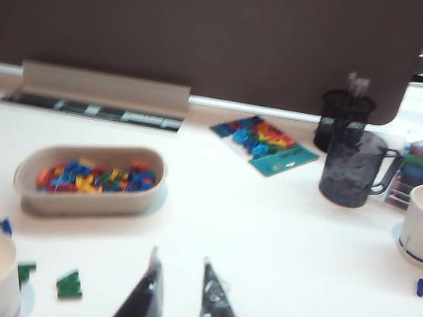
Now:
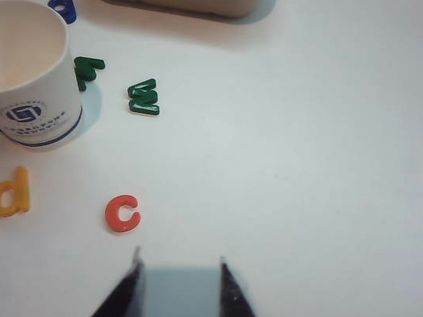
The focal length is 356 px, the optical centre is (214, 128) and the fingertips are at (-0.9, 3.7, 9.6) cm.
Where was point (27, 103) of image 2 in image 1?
out of view
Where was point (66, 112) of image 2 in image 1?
[10, 308]
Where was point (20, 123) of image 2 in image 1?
out of view
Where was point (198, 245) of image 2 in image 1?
out of view
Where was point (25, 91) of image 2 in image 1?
out of view
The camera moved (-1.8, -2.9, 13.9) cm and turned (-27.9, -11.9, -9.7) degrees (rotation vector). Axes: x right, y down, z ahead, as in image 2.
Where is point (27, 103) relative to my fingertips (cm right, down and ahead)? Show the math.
In image 1: out of view, so can't triangulate
Depth ≈ 20.3 cm
Right of the camera = (x - centre x) × depth / focal length = (27 - 214) × 20.3 / 356 = -10.7 cm
Down from the camera = (y - centre y) × depth / focal length = (103 - 128) × 20.3 / 356 = -1.4 cm
From the fingertips = (right, down, depth) - fingertips = (-10.7, -1.4, 20.3) - (-0.9, 3.7, 9.6) = (-9.8, -5.1, 10.7) cm
Would the fingertips close on that exact spot? no
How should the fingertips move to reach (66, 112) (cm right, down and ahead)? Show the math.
In image 1: (10, 308)
Lens distortion: small
Corrected for the turn = (10, 308) rotated by (27.9, 11.9, 9.7) degrees = (103, 91)
Parallax in x = 103 - 66 = 37 px
Pixels from centre = 103 - 214 = -111 px
Depth = (focal length × move right - pixels from centre × move ahead) / parallax = (356 × (-1.8) - (-111) × 13.9) / 37 = (-640.8 - (-1542.9)) / 37 = 902.1 / 37 = 24.4 cm
Right of the camera = (x - centre x) × depth / focal length = (66 - 214) × 24.4 / 356 = -10.1 cm
Down from the camera = (y - centre y) × depth / focal length = (112 - 128) × 24.4 / 356 = -1.1 cm
From the fingertips = (right, down, depth) - fingertips = (-10.1, -1.1, 24.4) - (-0.9, 3.7, 9.6) = (-9.2, -4.8, 14.8) cm
Would the fingertips close on that exact spot? no
